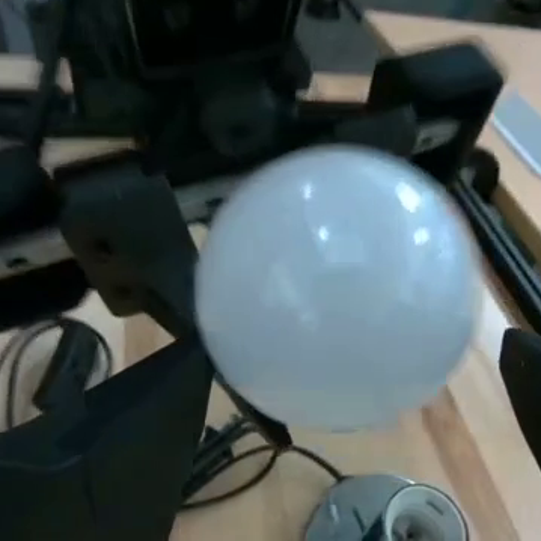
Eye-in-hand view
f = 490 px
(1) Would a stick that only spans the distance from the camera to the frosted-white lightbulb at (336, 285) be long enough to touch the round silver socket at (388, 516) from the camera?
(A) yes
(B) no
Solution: (B)
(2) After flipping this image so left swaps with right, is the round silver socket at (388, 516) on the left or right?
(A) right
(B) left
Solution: (B)
